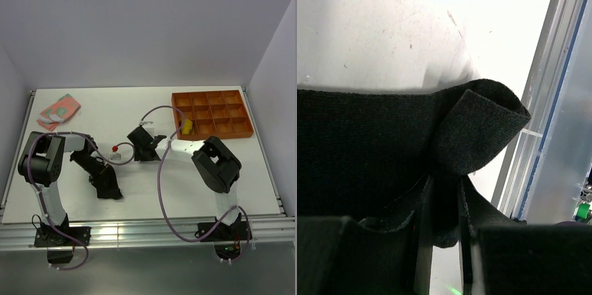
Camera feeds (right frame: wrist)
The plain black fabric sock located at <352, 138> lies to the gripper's left.
